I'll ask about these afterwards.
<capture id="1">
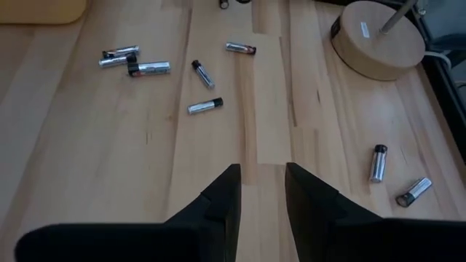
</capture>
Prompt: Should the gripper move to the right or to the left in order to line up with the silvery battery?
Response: right

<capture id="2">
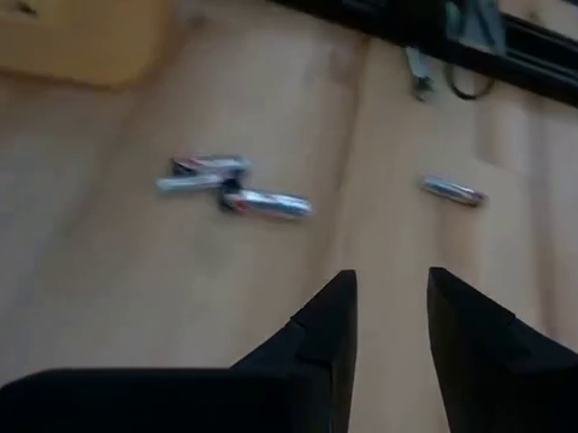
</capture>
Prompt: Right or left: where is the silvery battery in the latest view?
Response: right

